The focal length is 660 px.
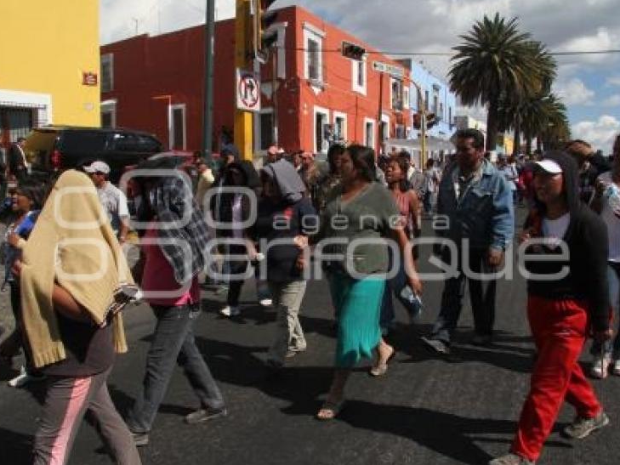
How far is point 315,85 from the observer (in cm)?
2663

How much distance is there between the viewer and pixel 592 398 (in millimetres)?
4002

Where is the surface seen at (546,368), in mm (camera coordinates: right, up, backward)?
(1263, -727, -3550)

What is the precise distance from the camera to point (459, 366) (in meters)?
5.46

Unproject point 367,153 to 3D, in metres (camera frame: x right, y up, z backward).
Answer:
(0.39, 0.54, -4.49)

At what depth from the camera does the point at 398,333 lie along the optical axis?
6565mm

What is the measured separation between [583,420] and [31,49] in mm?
15314

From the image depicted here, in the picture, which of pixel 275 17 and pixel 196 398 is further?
pixel 275 17

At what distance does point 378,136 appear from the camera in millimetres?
34192

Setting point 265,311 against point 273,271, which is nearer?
point 273,271

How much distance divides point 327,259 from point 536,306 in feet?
4.60

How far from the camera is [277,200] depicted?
560cm

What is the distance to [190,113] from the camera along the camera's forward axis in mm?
28683

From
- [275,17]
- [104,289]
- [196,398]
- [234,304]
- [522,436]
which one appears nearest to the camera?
[104,289]

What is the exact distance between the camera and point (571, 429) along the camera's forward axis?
13.2 feet

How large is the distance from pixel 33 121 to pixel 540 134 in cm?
4663

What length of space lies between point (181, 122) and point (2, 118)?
45.2 feet

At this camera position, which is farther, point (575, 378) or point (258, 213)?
point (258, 213)

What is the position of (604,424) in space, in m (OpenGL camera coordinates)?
(1.81, -1.18, -4.09)

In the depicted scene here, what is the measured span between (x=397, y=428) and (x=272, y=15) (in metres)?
7.79

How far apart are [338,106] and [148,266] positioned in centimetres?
2584

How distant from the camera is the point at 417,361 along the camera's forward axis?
562cm

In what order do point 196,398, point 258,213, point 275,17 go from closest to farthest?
1. point 196,398
2. point 258,213
3. point 275,17
